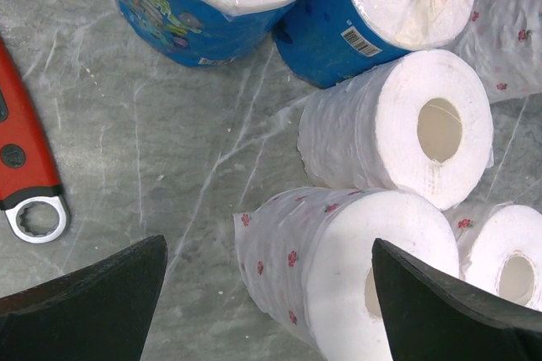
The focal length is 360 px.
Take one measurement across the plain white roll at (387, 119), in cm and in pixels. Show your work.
True size ≈ 13.9 cm
Opposite edges: (306, 104), (492, 139)
Size in the image = √((492 − 306)² + (139 − 104)²) = 189 px
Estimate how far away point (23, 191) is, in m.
0.21
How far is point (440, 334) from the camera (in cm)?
8.6
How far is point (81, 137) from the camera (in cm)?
23.7
